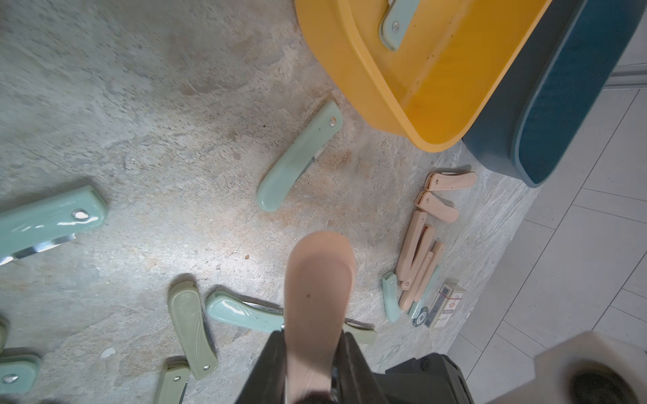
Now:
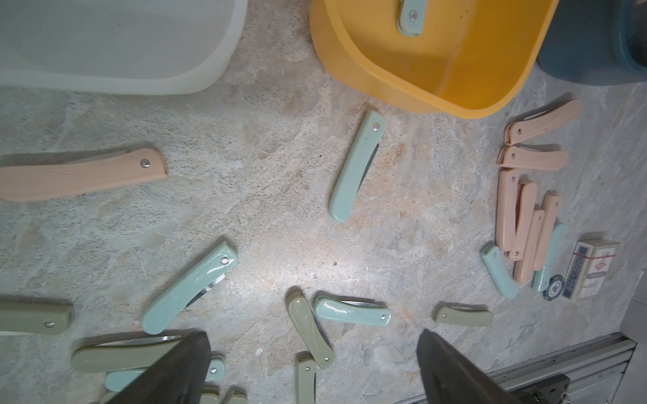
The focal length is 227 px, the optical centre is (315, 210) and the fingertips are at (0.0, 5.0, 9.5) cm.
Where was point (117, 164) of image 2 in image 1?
out of view
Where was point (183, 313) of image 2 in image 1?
out of view
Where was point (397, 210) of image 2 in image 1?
[326, 217]
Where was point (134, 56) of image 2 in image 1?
out of view
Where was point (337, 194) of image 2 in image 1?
[271, 178]
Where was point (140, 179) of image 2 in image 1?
out of view
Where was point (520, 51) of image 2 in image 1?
[467, 108]
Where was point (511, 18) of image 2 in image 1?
[463, 77]
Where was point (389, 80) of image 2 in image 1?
[370, 69]
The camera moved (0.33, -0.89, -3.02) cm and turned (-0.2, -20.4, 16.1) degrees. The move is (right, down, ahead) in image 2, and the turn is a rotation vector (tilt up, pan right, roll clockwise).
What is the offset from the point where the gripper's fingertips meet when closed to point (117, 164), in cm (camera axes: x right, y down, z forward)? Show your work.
Same point in image 1: out of view, so can't triangulate
Depth by eye ~ 15.7 cm
Right of the camera = (x - centre x) * depth / focal length = (117 - 315) * 15.7 / 227 = -13.7 cm
Down from the camera = (y - centre y) * depth / focal length = (164 - 210) * 15.7 / 227 = -3.2 cm
From the fingertips = (right, down, depth) - fingertips = (-13.7, -3.2, 15.7) - (0.0, 5.0, 9.5) = (-13.7, -8.2, 6.2) cm
If I closed now, would that point be between the fingertips? no
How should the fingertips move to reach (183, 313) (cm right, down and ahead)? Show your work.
Same point in image 1: out of view, so can't triangulate
Depth by eye ~ 20.5 cm
Right of the camera ~ -12.0 cm
Down from the camera ~ 8.7 cm
From the fingertips = (right, down, depth) - fingertips = (-12.0, 8.7, 20.5) - (0.0, 5.0, 9.5) = (-12.0, 3.7, 11.0) cm
If I closed now, would that point be between the fingertips? no
